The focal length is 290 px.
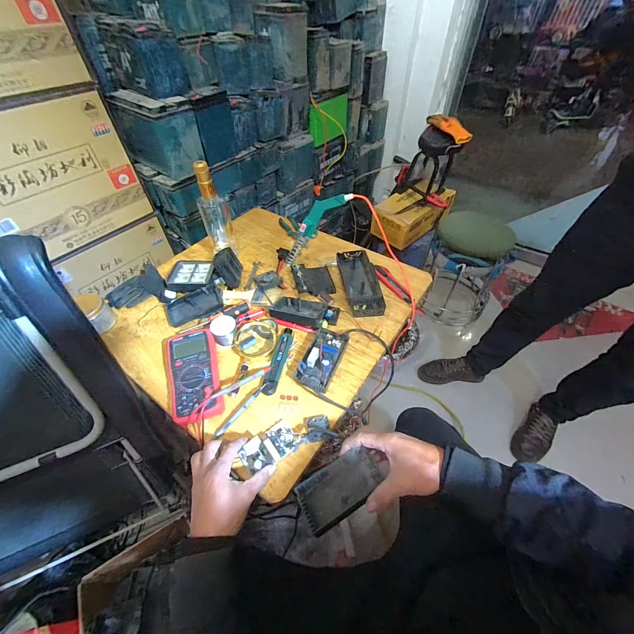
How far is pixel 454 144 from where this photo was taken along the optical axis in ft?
3.991

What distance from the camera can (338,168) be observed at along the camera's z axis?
1.354 meters

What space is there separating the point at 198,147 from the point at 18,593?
1.248 meters

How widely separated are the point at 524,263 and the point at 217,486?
70.48 inches

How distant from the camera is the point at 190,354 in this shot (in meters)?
0.582

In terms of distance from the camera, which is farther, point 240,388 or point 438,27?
point 438,27

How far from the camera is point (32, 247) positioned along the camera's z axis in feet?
1.292

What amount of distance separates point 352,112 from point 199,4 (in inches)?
27.35

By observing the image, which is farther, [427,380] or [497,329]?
[427,380]

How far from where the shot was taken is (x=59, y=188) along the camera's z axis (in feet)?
2.262

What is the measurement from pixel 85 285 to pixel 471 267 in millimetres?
1306

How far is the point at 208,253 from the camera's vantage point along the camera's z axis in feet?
2.870

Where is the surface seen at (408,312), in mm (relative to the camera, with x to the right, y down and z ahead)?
(220, -11, 703)

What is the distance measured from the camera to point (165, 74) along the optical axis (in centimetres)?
72.9

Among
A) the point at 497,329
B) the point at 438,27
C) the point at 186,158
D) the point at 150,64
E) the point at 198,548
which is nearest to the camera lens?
the point at 198,548

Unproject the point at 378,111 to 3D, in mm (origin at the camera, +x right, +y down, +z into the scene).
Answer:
(300, -999, 1421)

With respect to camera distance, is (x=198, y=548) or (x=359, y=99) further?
(x=359, y=99)

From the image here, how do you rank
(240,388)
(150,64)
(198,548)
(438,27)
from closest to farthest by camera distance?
(198,548)
(240,388)
(150,64)
(438,27)

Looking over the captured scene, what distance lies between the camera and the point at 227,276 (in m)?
0.726

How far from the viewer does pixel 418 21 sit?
3.918 ft

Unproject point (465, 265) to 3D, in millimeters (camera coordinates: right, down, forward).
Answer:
(585, -203, 1152)

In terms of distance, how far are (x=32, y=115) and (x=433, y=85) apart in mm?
1437

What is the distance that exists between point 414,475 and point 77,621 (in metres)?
0.769
